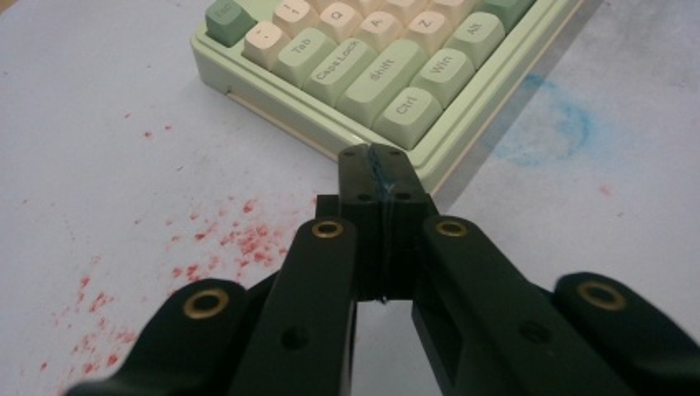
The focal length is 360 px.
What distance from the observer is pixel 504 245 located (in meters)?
0.132

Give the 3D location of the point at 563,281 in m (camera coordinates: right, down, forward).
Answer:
(0.039, 0.015, 0.065)

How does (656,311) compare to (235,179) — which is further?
(235,179)

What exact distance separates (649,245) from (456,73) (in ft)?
0.297

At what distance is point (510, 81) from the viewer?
150 mm

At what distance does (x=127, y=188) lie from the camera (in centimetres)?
17.9

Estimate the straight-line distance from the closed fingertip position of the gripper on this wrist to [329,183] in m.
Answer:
0.053

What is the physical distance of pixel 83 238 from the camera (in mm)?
170

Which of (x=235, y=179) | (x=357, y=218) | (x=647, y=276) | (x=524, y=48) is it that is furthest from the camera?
(x=235, y=179)

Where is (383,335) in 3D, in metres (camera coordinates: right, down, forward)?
(0.012, 0.048, 0.125)

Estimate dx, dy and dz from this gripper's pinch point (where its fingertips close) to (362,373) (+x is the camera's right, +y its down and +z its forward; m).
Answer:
(-0.001, 0.064, 0.013)

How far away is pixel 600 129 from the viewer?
146 millimetres

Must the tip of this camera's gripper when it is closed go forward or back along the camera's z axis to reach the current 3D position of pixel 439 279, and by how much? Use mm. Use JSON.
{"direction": "back", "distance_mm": 37}

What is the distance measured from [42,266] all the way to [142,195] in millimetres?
55

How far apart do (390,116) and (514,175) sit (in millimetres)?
57

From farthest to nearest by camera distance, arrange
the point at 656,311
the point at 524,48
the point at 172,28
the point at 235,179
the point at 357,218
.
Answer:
1. the point at 172,28
2. the point at 235,179
3. the point at 524,48
4. the point at 357,218
5. the point at 656,311

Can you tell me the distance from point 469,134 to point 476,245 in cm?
8.0

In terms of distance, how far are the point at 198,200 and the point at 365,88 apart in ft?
0.305

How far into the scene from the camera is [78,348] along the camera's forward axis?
0.144m

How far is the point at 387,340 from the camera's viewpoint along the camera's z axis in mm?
124

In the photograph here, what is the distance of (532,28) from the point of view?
0.150 meters

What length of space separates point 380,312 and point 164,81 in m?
0.185

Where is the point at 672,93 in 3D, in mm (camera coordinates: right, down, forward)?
(133, -43, 147)

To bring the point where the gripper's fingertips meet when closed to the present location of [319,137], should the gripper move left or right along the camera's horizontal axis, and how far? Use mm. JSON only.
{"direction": "left", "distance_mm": 18}

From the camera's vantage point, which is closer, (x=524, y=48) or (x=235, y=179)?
(x=524, y=48)

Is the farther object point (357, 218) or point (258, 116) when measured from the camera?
point (258, 116)

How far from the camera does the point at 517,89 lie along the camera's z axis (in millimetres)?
162
